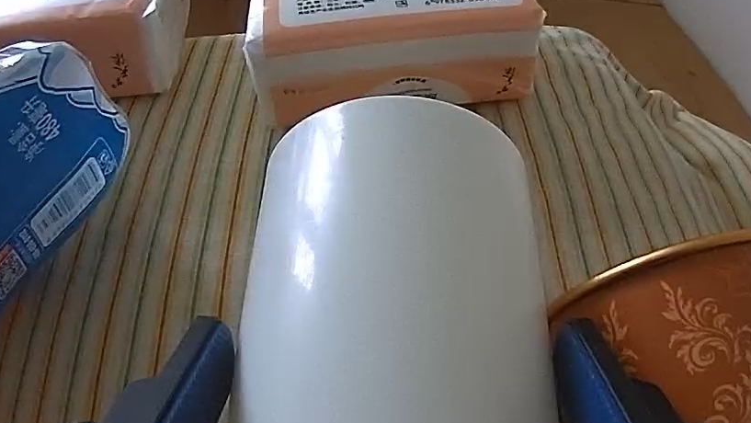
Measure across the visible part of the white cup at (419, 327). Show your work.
Actual span ≈ 6.2 cm
Endpoints: (237, 334), (547, 323)
Span in the image = sqrt((547 - 237)^2 + (334 - 323)^2) = 310 px
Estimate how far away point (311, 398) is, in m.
0.089
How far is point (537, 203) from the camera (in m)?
0.208
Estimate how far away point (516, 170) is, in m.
0.136
